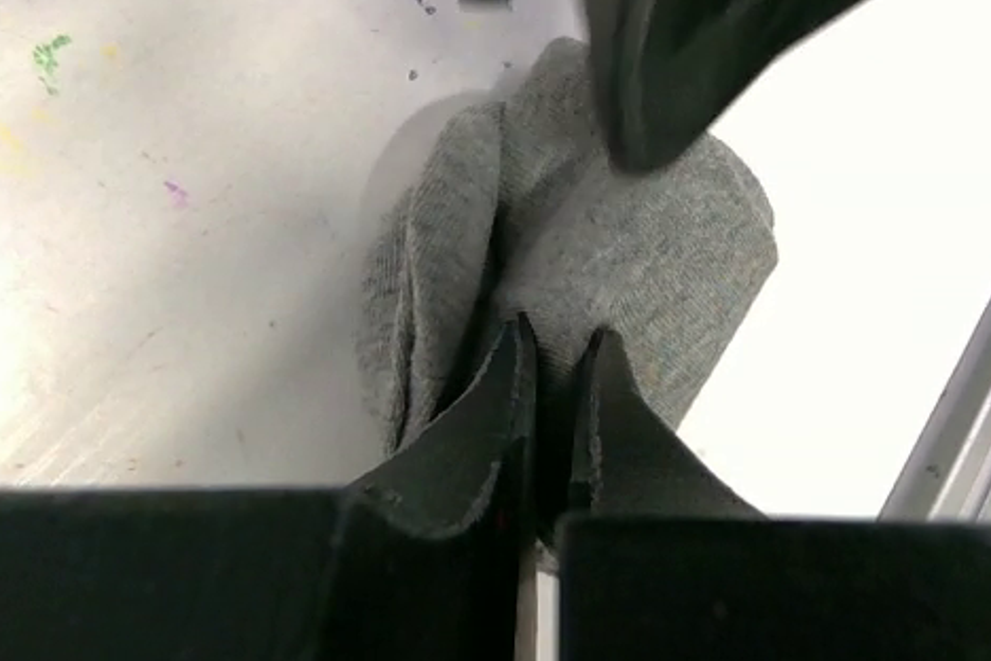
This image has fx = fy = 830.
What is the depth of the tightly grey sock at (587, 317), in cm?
15.6
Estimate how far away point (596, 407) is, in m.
0.102
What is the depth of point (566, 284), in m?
0.144
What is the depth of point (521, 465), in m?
0.089
